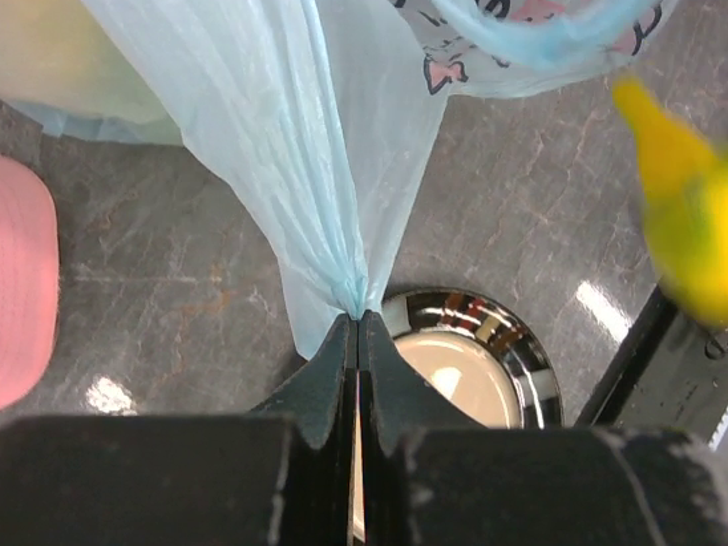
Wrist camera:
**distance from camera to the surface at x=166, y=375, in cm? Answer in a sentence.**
From the viewpoint of this photo, the surface at x=166, y=375 is 32.3 cm away.

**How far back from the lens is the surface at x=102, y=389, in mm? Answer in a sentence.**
From the lens, the surface at x=102, y=389 is about 309 mm away.

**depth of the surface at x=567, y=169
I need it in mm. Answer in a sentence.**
The distance between the lens and the surface at x=567, y=169 is 440 mm.

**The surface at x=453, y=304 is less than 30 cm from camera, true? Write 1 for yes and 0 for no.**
0

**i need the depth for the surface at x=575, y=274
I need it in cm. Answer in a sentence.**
In camera coordinates, the surface at x=575, y=274 has a depth of 44.4 cm.

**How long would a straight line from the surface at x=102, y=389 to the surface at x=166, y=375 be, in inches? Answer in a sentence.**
As the crow flies, the surface at x=102, y=389 to the surface at x=166, y=375 is 1.4 in.

